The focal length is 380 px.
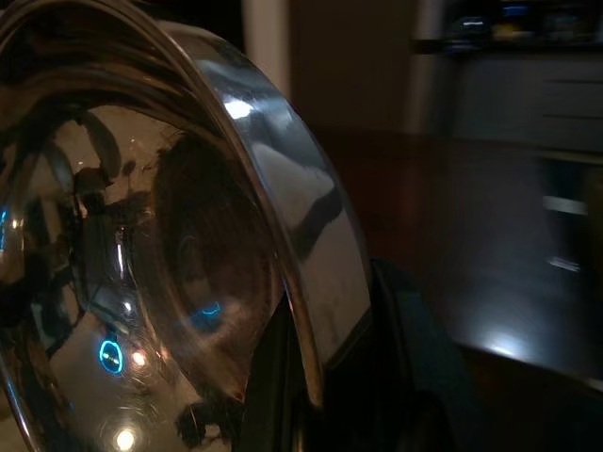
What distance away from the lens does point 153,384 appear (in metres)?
0.152

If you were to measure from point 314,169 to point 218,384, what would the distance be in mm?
103

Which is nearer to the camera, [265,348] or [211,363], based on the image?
[265,348]

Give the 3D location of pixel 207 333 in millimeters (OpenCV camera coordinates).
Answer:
(-35, 43, 143)

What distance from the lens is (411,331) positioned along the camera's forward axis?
0.218 ft

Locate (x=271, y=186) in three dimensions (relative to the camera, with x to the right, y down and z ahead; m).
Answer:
(-0.005, -0.006, 0.062)

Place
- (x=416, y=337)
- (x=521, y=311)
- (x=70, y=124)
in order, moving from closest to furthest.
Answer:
(x=416, y=337) → (x=70, y=124) → (x=521, y=311)

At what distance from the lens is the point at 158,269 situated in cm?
15.2

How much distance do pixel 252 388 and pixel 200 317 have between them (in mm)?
84

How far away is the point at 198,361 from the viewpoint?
5.71 inches

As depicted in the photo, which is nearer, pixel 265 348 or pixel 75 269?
pixel 265 348

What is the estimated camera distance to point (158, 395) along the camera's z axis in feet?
0.495

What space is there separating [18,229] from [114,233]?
0.122ft

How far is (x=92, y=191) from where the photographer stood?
0.489 ft

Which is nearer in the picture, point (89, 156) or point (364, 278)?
point (364, 278)

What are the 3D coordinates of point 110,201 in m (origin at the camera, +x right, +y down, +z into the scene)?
(-0.075, -0.008, 0.150)

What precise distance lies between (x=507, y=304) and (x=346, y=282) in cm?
29.6

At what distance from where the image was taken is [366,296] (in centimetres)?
7.4

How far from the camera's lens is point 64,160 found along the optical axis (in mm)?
145

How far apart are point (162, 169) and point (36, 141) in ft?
0.168

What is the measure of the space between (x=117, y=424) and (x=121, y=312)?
0.044 meters

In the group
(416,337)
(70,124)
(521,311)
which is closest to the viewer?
(416,337)

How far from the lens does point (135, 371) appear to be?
155 millimetres
